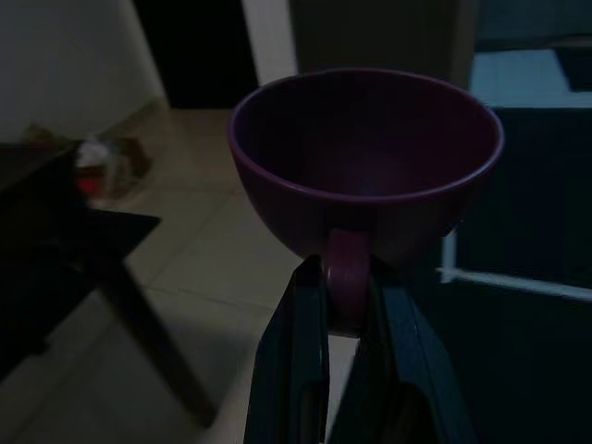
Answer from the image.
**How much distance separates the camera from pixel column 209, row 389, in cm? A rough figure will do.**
around 86 cm

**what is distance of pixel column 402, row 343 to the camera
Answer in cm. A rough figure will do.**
around 7 cm

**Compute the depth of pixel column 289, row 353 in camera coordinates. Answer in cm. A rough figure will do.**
around 7 cm

